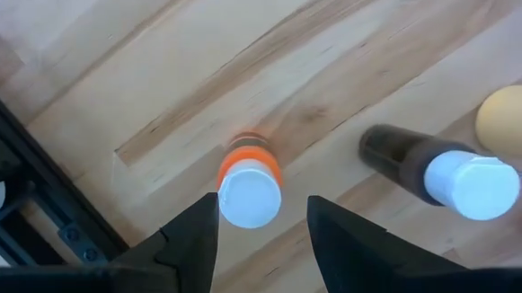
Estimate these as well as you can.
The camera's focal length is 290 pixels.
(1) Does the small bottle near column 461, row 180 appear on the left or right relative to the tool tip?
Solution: Right.
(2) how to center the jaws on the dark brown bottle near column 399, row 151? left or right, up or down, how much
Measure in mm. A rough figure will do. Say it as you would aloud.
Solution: Seventy-nine millimetres right, then three millimetres up.
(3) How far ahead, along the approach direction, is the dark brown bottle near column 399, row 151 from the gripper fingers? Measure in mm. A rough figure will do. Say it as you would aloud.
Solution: Fifty-five millimetres.
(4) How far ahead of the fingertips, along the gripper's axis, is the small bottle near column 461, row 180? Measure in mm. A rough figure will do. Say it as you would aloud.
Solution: Thirteen millimetres.
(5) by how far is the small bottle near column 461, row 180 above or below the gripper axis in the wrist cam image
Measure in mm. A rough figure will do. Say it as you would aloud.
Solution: Five millimetres up.
